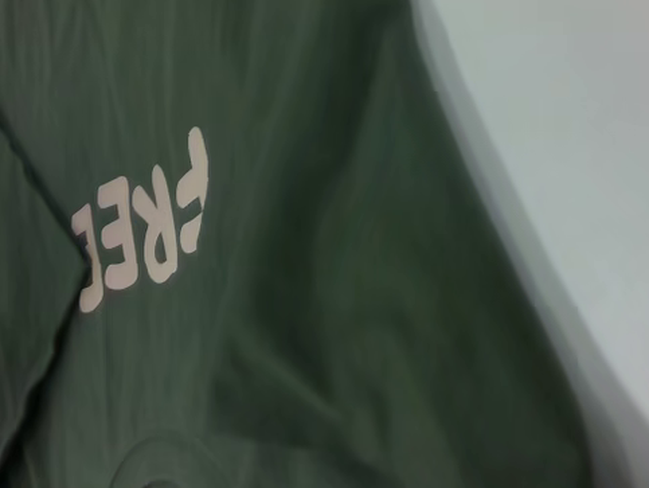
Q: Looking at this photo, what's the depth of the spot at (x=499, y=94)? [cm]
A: around 21.4 centimetres
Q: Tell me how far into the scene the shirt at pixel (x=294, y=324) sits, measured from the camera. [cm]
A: around 25.5 centimetres
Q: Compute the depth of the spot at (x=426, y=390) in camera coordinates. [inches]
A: around 8.8 inches
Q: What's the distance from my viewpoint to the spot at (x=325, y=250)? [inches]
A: around 9.7 inches
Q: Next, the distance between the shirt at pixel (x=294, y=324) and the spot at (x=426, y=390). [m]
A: around 0.051 metres
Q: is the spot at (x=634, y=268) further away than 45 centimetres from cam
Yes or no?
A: no
